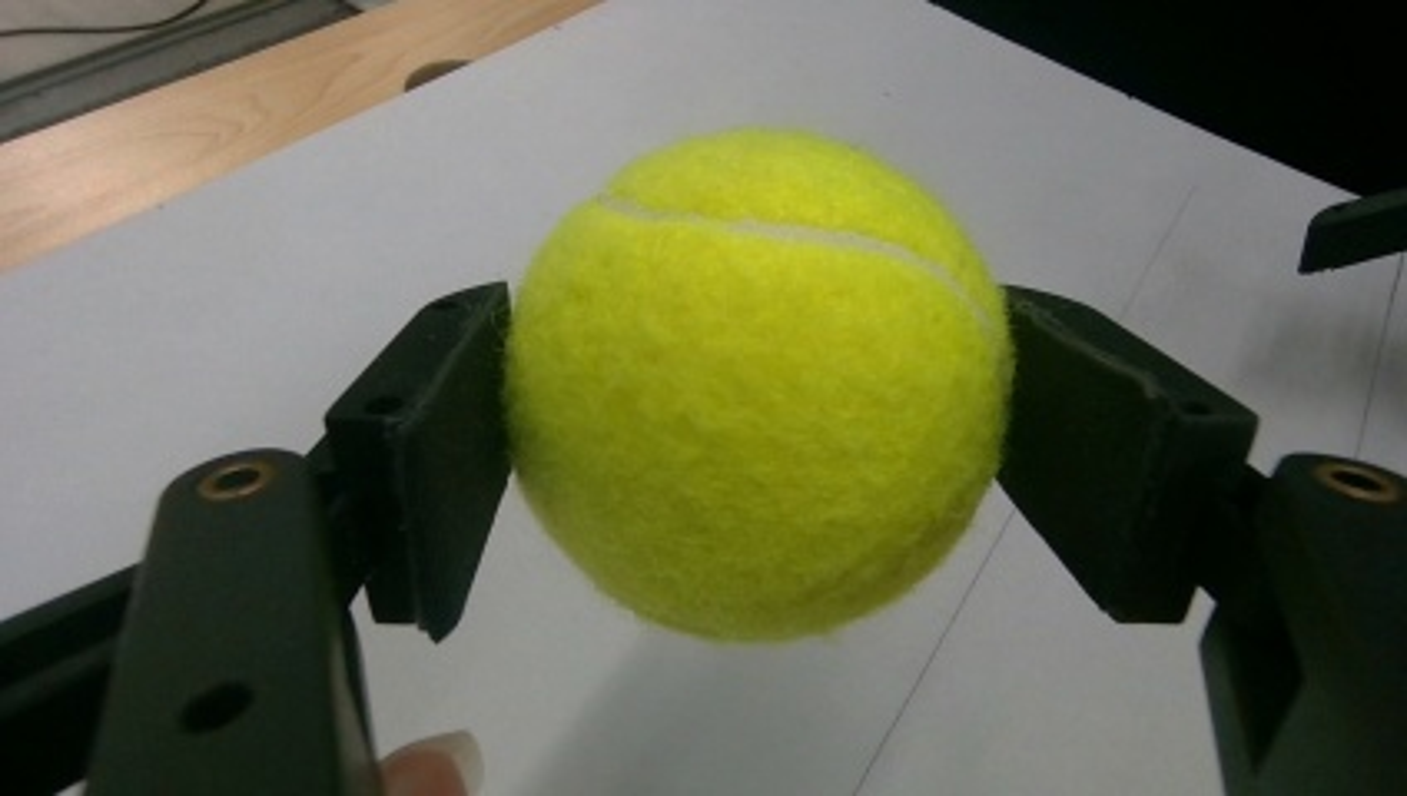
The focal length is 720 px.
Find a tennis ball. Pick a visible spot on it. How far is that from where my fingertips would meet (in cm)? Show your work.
Where the fingertips would meet: pixel (735, 366), depth ≈ 10.8 cm
Tennis ball: pixel (758, 366), depth ≈ 8.0 cm
Forward = object depth - fingertip depth = 8.0 - 10.8 = -2.8 cm
Right of the fingertips ≈ 0.1 cm
Down from the fingertips ≈ 0.1 cm
Straight-line distance = √(forward² + right² + down²) = √((-2.8)² + 0.1² + 0.1²) = 2.8 cm
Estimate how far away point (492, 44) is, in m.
0.389
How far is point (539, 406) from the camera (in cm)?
9.4
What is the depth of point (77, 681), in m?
0.065
